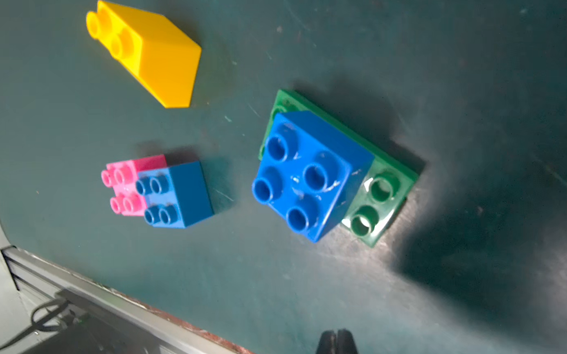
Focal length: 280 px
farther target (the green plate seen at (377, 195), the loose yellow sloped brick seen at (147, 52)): the loose yellow sloped brick
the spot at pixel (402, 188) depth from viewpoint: 94 millimetres
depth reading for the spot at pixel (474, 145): 84 millimetres
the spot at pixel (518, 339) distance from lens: 85 millimetres
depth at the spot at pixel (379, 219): 101 millimetres
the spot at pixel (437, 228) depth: 96 millimetres
